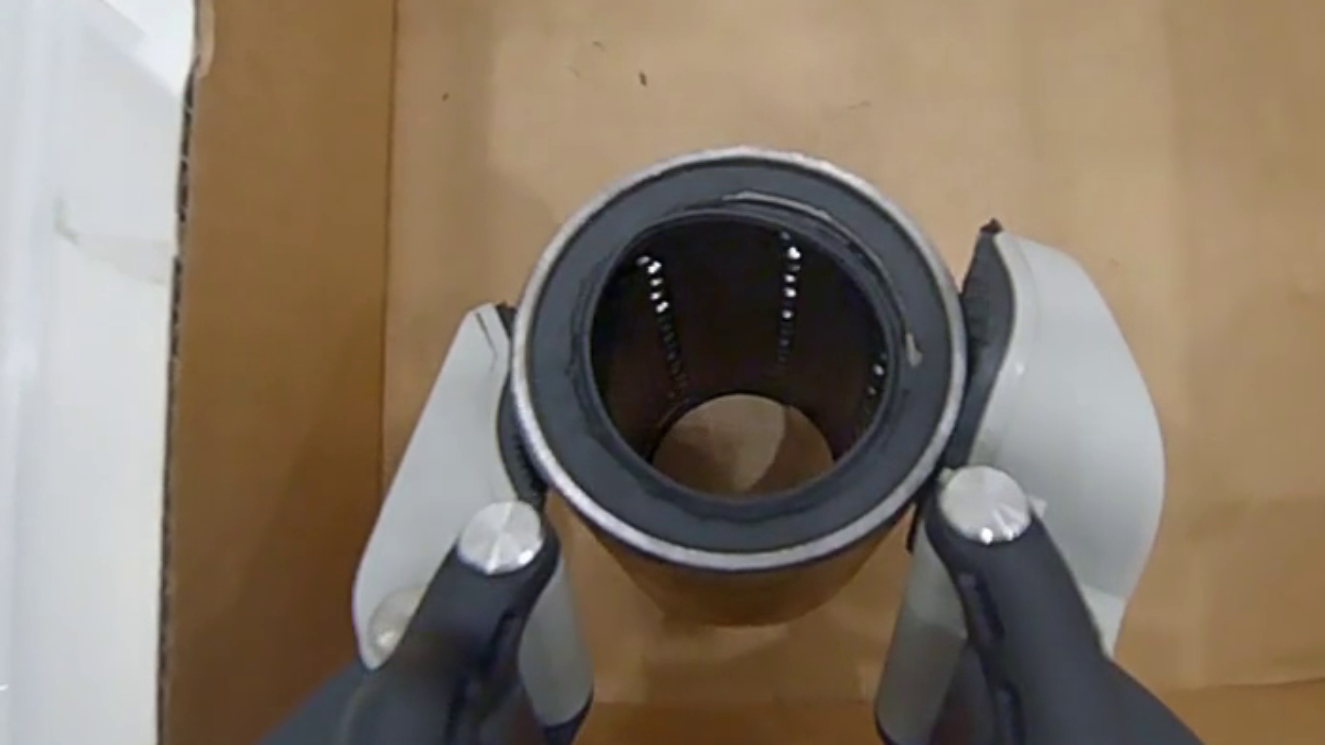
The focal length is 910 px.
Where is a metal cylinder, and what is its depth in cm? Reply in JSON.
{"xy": [734, 341], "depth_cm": 14.3}
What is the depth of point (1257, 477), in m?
0.174
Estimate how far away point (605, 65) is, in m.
0.183
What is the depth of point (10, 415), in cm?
8.2
